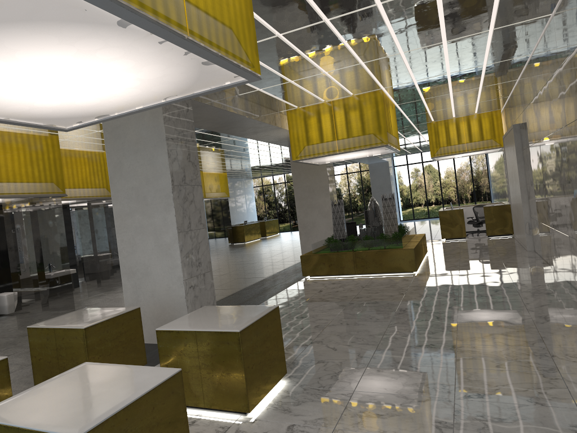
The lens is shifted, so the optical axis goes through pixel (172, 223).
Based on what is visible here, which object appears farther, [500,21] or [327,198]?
[327,198]

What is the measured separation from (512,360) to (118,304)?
1163 centimetres

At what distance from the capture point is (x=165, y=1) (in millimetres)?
3804

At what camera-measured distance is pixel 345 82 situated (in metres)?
13.6

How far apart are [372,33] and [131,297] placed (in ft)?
24.6

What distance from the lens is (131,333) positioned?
27.7ft

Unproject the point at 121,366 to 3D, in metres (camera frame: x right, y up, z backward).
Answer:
(-0.54, -1.53, -5.16)

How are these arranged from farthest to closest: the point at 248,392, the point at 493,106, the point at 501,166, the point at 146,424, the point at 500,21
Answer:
the point at 501,166 > the point at 493,106 > the point at 500,21 > the point at 248,392 > the point at 146,424

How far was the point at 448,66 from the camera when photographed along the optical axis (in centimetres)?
1338

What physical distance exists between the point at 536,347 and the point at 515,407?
2.50m

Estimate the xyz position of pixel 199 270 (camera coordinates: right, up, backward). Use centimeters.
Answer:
(62, -103, -1069)

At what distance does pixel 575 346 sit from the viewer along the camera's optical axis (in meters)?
7.32

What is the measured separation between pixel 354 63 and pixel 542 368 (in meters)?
7.86

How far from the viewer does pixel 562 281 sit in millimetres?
11833

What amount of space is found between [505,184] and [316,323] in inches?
834

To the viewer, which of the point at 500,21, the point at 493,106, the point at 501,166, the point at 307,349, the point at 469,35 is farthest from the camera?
the point at 501,166

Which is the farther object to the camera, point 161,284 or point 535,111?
point 535,111

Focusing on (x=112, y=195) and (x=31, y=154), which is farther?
(x=31, y=154)

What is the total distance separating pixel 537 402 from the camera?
18.6ft

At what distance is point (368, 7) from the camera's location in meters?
8.38

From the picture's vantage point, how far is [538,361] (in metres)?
6.89

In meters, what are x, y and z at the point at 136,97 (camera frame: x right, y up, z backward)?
(-0.42, 1.51, -5.74)

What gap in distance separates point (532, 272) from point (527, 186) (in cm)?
514
